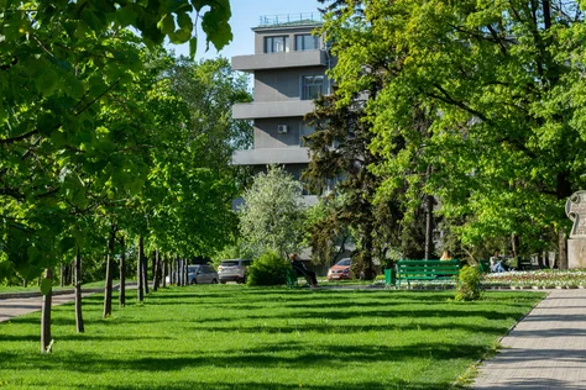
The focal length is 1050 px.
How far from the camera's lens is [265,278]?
4469cm

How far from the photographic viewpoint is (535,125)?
39.6 m

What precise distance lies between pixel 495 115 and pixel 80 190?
36.0 m

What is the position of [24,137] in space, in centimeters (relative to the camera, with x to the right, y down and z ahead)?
(-166, -35, 651)

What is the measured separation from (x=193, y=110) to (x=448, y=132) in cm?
3582

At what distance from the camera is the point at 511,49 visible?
38734 millimetres

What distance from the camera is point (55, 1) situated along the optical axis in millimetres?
5308

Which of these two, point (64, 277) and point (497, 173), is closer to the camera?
point (497, 173)

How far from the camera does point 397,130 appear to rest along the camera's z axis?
41431 mm

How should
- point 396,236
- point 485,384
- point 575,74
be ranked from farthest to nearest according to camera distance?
point 396,236
point 575,74
point 485,384

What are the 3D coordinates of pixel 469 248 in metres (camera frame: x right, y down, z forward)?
(10.55, 3.22, 62.62)

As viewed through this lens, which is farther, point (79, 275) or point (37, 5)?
point (79, 275)

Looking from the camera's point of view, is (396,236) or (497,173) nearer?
(497,173)

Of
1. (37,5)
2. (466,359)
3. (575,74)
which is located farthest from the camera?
(575,74)

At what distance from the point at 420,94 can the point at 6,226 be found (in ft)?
115

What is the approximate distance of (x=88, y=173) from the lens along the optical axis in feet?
19.6

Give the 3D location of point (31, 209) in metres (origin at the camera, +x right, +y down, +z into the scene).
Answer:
(-1.61, 0.09, 6.50)

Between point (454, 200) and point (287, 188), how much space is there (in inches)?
1131

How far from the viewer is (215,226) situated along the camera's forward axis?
40938 mm

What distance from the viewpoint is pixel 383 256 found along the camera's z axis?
5549cm

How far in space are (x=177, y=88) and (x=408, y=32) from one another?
1468 inches

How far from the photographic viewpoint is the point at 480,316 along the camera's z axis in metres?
21.0

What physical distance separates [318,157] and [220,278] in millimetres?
10909
